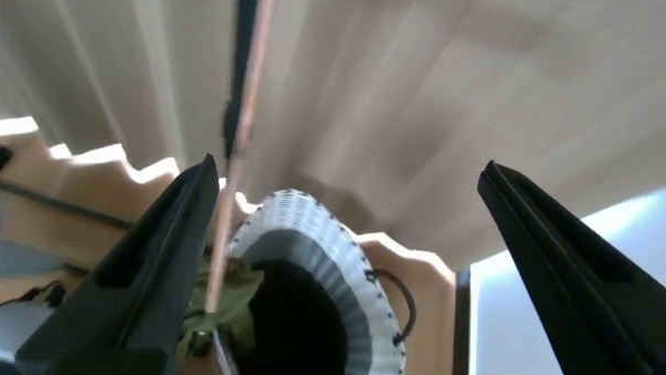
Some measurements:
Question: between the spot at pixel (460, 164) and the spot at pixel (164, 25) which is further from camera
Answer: That would be the spot at pixel (460, 164).

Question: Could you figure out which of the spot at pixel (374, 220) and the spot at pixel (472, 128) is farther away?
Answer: Farther: the spot at pixel (374, 220)

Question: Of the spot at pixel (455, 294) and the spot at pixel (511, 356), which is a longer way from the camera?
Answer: That would be the spot at pixel (455, 294).

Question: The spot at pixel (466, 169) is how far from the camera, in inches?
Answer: Roughly 34.8 inches.

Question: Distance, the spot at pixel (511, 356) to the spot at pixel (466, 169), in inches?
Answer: Best guess: 19.4 inches.

